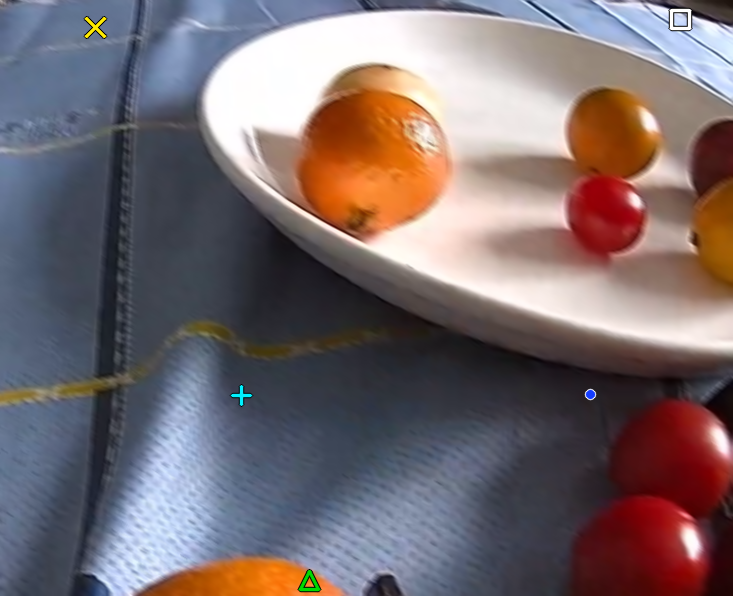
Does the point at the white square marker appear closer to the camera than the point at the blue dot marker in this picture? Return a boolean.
False
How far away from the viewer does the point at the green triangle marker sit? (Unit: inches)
3.7in.
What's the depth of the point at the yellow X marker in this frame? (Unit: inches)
17.1in.
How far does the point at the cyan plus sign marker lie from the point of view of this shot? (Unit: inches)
6.7in.
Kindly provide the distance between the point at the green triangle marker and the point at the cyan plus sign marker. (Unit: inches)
3.2in.
